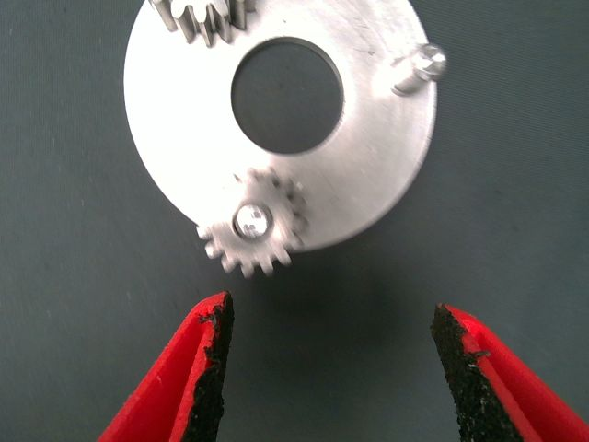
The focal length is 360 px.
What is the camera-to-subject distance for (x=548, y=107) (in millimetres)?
184

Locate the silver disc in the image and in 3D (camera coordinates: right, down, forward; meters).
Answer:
[377, 175], at (0.036, -0.023, 0.168)

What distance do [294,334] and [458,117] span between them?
13.6 cm

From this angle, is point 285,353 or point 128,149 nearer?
point 128,149

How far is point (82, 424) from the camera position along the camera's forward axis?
0.17 metres

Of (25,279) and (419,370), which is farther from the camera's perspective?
(419,370)

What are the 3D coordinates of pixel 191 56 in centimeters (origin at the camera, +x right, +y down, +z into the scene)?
(-4.5, -7.0, 14.8)

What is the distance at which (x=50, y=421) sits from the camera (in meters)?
0.17

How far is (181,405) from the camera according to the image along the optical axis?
6.4cm

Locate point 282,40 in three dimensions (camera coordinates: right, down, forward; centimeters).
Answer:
(-0.8, -8.1, 15.6)

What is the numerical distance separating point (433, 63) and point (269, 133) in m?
0.07

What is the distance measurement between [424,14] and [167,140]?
132 mm

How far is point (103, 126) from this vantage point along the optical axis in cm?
15.2

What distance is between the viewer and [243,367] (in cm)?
17.8

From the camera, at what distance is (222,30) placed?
0.14m

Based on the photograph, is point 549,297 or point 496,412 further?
point 549,297

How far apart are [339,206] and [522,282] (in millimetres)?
116

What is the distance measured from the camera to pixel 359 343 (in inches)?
7.32
